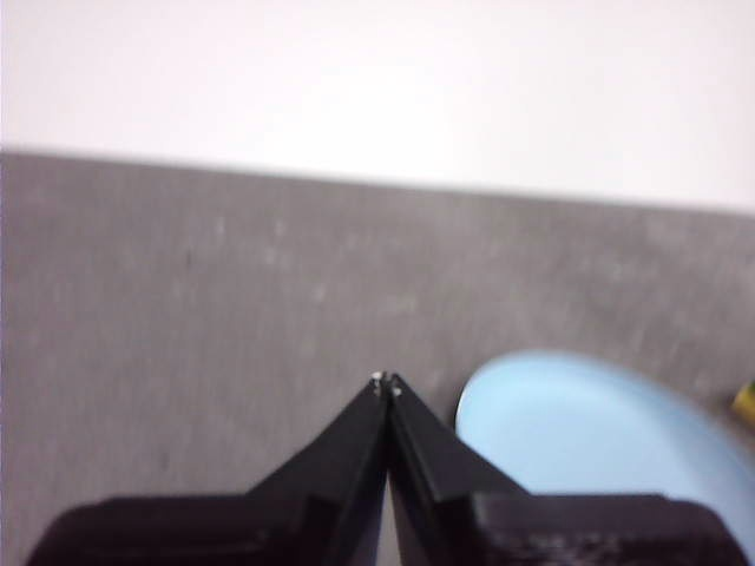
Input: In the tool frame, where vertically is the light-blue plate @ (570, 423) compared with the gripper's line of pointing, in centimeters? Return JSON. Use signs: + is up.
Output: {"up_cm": -15.2}
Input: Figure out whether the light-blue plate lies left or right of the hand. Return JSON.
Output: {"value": "right"}
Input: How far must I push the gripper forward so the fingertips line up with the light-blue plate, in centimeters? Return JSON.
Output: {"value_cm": 20.4}
